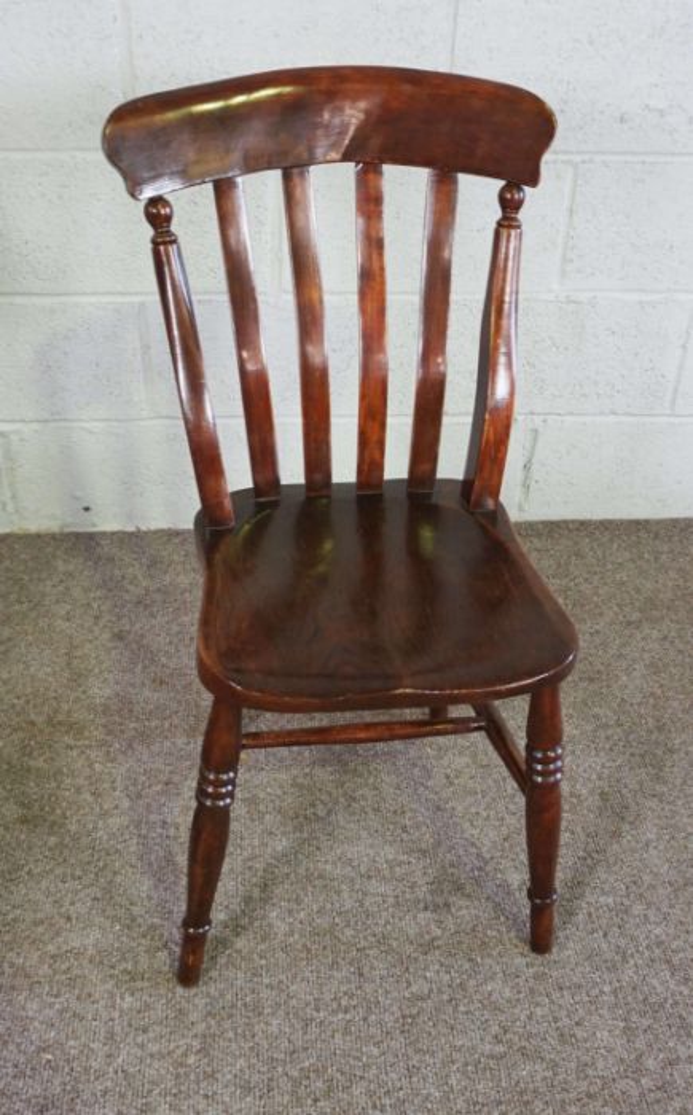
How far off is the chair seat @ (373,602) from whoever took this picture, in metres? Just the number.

1.598

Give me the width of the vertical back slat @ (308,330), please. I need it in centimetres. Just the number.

2.9

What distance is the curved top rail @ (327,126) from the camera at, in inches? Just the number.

65.0

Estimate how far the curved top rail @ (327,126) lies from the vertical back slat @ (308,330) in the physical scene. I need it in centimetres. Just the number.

22.2

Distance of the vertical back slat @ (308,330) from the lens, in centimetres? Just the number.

172.4

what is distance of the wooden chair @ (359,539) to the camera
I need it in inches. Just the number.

67.4

